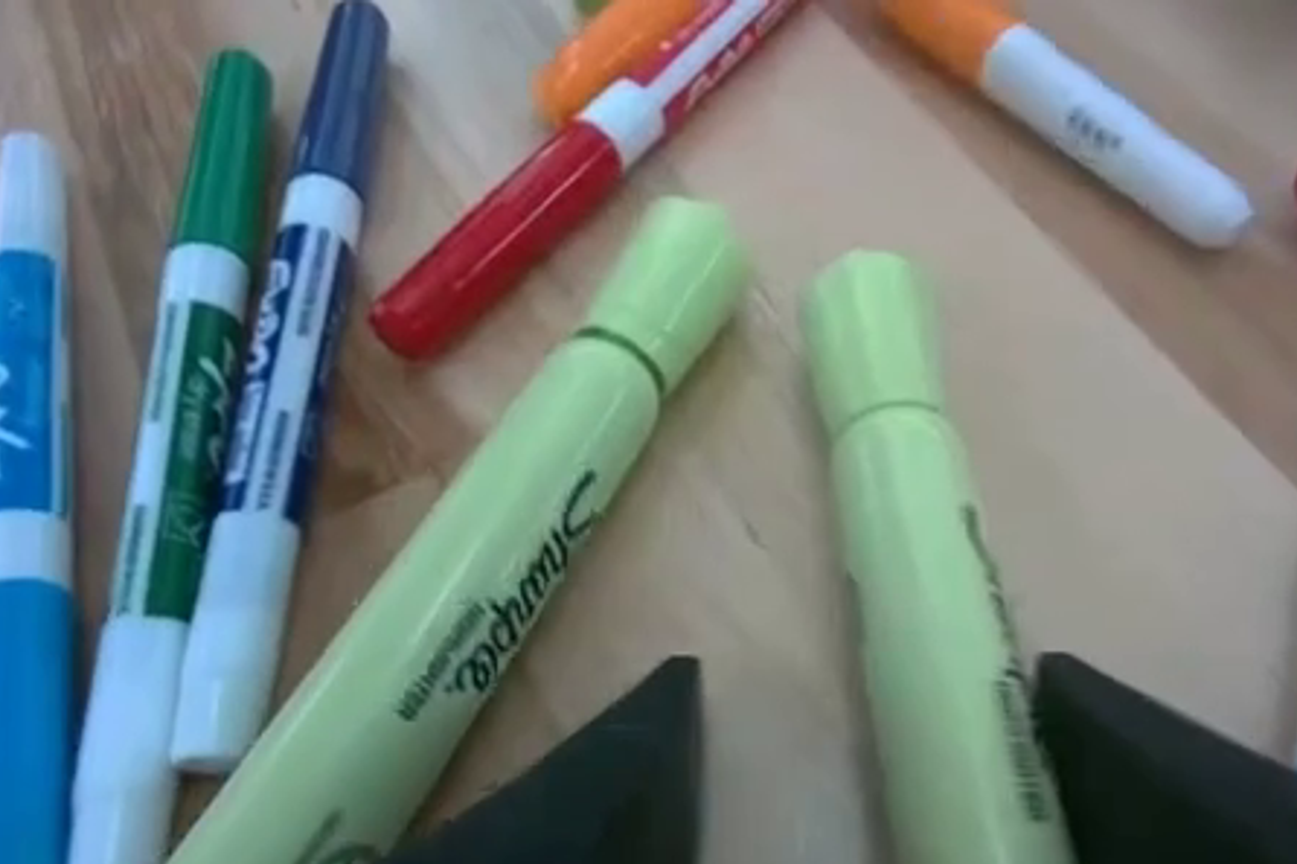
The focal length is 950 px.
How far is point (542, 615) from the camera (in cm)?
10.4
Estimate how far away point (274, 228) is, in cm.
13.6
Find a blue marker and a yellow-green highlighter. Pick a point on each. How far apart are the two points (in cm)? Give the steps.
Blue marker: pixel (7, 554), depth ≈ 10.4 cm
Yellow-green highlighter: pixel (937, 670), depth ≈ 8.8 cm
Gap in the image plane ≈ 10.1 cm
Depth gap = 10.4 − 8.8 = 1.6 cm
Total distance = √(gap in the image plane² + depth gap²) = √(10.1² + 1.6²) = 10.2 cm
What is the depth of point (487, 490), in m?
0.10
